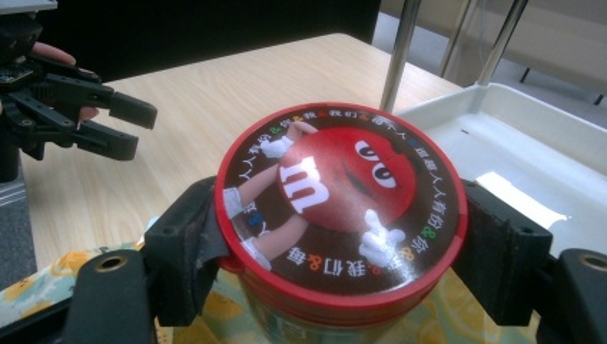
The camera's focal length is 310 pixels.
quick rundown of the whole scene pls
A round container with a cartoon candy character on its lid sits between two black gripper fingers, above a cloth with a yellow fruit print. Behind it is a light wood-look table, with a white tray and metal posts on the right. Another black gripper is at the left, with part of someone's hand visible by it.
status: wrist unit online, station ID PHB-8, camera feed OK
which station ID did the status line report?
The station ID is PHB-8.
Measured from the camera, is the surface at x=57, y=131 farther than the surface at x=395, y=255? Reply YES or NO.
YES
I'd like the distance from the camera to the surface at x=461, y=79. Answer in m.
1.629
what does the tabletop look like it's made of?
It looks like light wood or a wood-effect laminate.
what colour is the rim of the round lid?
The rim of the lid is red.
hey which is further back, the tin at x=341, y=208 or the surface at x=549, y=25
surface at x=549, y=25
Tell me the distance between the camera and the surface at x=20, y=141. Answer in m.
0.218
